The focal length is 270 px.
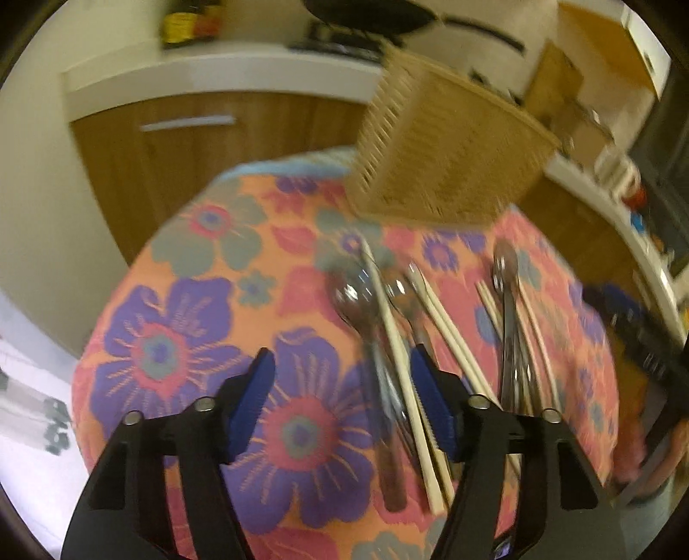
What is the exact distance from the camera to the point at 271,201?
0.707 ft

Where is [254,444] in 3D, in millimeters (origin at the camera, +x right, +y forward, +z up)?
(-48, 117, -85)

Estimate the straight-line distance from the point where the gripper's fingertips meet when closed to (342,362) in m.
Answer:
0.029

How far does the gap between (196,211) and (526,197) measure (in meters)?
0.634

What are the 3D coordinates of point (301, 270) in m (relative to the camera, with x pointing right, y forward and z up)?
(-0.030, 0.186, 0.011)

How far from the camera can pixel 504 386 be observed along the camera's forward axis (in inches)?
6.75

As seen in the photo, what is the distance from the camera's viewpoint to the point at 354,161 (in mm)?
233

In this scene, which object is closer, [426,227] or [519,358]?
[519,358]

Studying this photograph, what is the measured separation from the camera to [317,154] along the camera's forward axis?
285 millimetres

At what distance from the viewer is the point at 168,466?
0.093 meters

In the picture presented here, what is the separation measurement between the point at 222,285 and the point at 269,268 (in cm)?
3.5

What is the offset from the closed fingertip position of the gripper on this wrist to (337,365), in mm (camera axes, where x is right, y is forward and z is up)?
(-4, 24, -13)

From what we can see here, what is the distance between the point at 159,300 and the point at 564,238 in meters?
0.982

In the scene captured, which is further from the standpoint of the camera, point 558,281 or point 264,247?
point 558,281

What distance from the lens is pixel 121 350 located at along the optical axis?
117mm

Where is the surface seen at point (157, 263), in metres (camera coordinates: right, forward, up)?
(-0.134, 0.155, 0.016)

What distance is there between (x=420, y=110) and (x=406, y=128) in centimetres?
1.8

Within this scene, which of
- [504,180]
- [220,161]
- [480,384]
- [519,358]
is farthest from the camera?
[220,161]

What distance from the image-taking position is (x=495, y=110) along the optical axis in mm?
139

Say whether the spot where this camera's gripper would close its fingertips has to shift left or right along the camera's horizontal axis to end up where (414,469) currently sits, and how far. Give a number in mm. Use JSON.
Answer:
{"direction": "right", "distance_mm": 42}

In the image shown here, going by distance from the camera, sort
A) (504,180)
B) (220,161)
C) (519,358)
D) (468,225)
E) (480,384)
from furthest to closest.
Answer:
1. (220,161)
2. (468,225)
3. (504,180)
4. (519,358)
5. (480,384)

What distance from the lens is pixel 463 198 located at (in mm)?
226

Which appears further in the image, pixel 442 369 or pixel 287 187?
pixel 287 187

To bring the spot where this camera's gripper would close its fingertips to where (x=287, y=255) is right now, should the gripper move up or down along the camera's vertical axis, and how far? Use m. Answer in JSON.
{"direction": "up", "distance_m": 0.057}

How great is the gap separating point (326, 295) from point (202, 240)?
102 millimetres

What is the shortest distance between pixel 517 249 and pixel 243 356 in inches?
13.01

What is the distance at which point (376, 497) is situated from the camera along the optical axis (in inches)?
4.49
